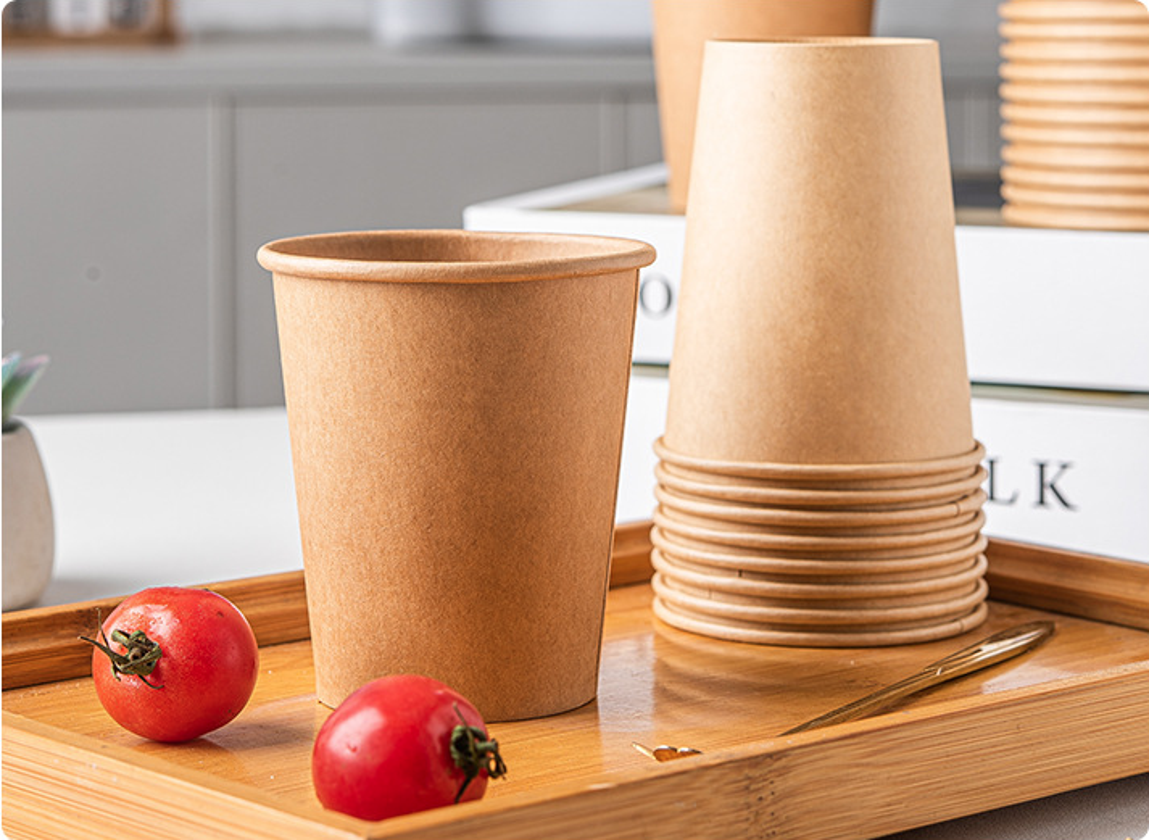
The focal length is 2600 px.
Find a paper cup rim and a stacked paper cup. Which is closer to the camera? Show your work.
Paper cup rim: pixel (443, 265), depth ≈ 51.7 cm
Stacked paper cup: pixel (822, 358), depth ≈ 60.3 cm
Compare the depths: 51.7 < 60.3
Closer to the camera: paper cup rim
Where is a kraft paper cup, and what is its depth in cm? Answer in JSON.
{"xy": [458, 453], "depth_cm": 53.0}
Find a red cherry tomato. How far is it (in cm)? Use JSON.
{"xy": [402, 750], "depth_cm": 47.0}
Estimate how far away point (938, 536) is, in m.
0.610
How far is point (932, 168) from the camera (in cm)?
61.1
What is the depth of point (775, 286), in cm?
60.7
